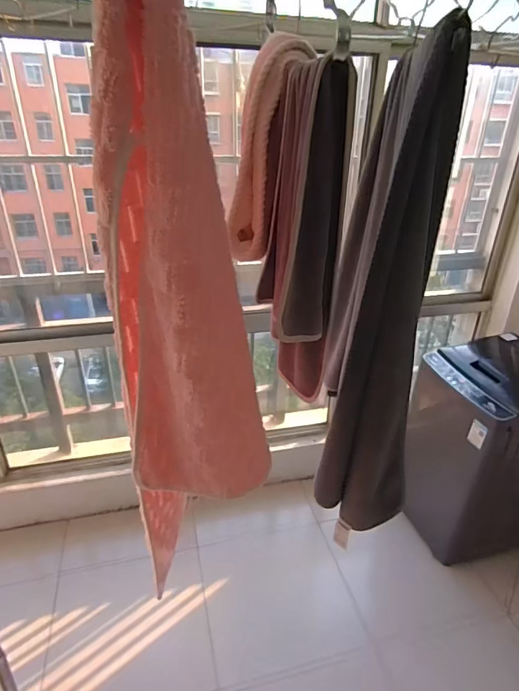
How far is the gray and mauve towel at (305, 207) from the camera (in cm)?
55.7
